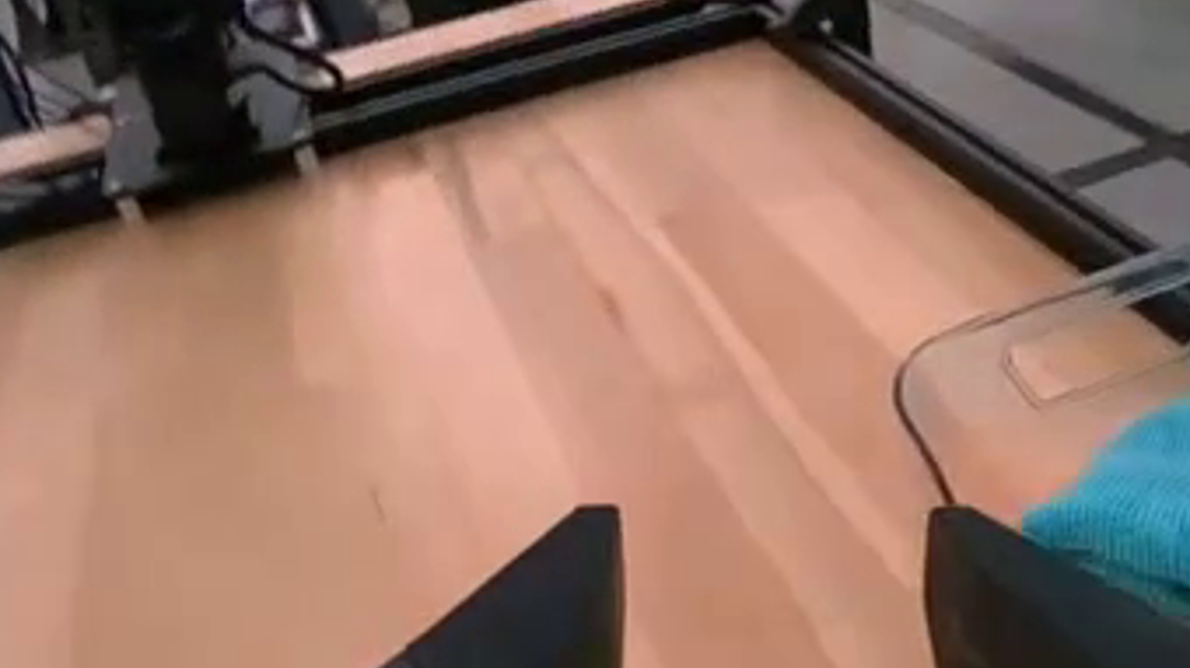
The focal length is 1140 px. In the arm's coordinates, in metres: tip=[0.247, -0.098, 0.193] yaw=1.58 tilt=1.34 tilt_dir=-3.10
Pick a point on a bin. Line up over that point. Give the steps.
Bin: at (1142, 313)
Going straight down, the gripper lands: below the picture
Error right in the picture: about 0.149 m
Error up in the picture: about 0.314 m
Picture right, in the arm's axes = (cos(yaw), sin(yaw)) = (cos(1.58), sin(1.58)) = (-0.009, 1.000)
Picture up, in the arm's axes = (-sin(yaw), cos(yaw)) = (-1.000, -0.009)
Move = error right * picture right + error up * picture up = 0.149 * (-0.009, 1.000) + 0.314 * (-1.000, -0.009) = (-0.315, 0.146) m
New position = tip + move = (0.247, -0.098) + (-0.315, 0.146) = (-0.068, 0.048) m
Distance to move = sqrt((-0.315)^2 + 0.146^2) = 0.347 m
Lined up to begin with (within 0.02 m)? 0.347 >= 0.02, so no
